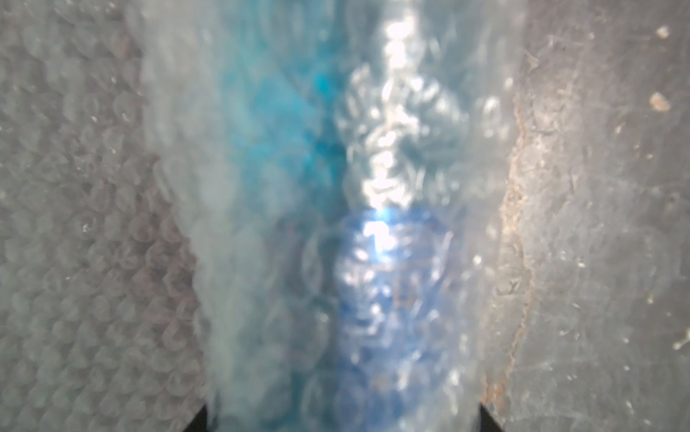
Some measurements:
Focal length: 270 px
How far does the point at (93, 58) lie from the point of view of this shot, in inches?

roughly 3.5 in

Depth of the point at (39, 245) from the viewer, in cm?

roughly 9.8 cm

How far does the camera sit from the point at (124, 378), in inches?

roughly 4.1 in

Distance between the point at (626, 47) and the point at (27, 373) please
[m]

roughly 0.238 m

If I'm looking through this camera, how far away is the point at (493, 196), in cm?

roughly 8.9 cm

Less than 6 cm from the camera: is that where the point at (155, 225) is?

nope

